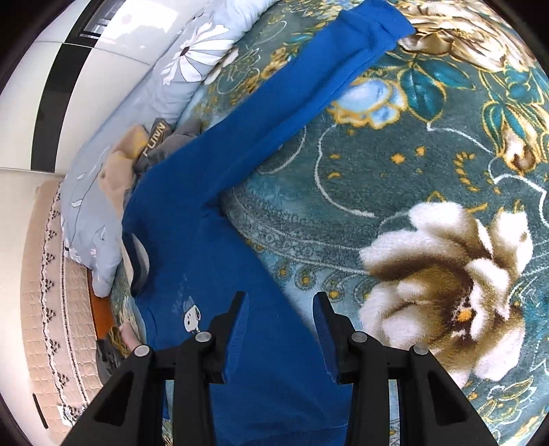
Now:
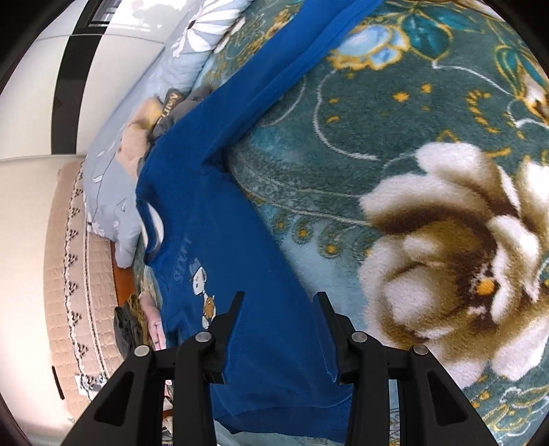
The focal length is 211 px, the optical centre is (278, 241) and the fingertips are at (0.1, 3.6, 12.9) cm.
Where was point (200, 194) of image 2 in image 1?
[196, 234]
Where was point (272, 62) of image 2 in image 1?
[273, 109]
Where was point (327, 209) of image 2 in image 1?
[329, 260]
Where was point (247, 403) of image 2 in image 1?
[251, 433]
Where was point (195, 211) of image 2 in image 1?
[190, 251]
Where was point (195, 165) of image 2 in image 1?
[192, 205]
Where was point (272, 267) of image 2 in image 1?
[274, 305]
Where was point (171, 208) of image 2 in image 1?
[160, 244]
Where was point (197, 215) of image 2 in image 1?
[191, 254]
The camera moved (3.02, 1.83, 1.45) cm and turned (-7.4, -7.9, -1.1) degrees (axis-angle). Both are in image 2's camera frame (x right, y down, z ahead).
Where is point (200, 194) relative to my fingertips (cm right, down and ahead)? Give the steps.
In image 1: (196, 234)
Lens distortion: small
With the camera's turn undone = (196, 234) rotated by (7.4, 7.9, 1.1) degrees = (228, 206)
Disparity in x = 228 - 200 = 28 px
Pixels from centre = 228 - 278 = -50 px
Depth = (focal length × move right - pixels from centre × move ahead) / disparity = (211 × 3.02 - (-50) × 1.45) / 28 = (637.22 - (-72.5)) / 28 = 709.72 / 28 = 25.3 cm
Right of the camera ≈ -10.1 cm
Down from the camera ≈ -6.1 cm
Offset = (right, down, depth) - fingertips = (-10.1, -6.1, 25.3) - (0.1, 3.6, 12.9) = (-10.2, -9.7, 12.4) cm
Would closing now pinch that exact spot? no
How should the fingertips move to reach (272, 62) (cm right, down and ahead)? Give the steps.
In image 1: (273, 109)
Lens distortion: too large to triangulate
Depth ≈ 15.9 cm
Right of the camera ≈ -0.7 cm
Down from the camera ≈ -18.4 cm
Offset = (right, down, depth) - fingertips = (-0.7, -18.4, 15.9) - (0.1, 3.6, 12.9) = (-0.8, -22.0, 3.0) cm
Would closing now pinch that exact spot? no
